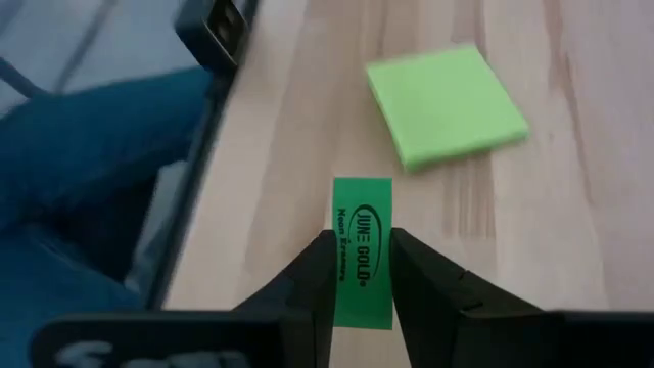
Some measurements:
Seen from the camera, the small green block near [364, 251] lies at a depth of 10 cm.
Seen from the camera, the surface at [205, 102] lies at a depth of 26 cm.
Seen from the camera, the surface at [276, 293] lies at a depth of 6 cm.
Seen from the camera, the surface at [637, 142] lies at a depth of 18 cm.
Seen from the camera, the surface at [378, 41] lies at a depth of 25 cm.
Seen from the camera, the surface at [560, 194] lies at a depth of 17 cm.
